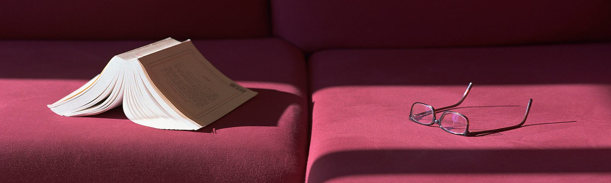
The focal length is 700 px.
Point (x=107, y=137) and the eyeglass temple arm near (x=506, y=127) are 0.62 m apart.
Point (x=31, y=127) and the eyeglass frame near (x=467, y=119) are 0.68 m apart.
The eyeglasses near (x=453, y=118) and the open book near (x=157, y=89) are 0.47 m apart.
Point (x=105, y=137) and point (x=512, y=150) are 0.61 m apart.
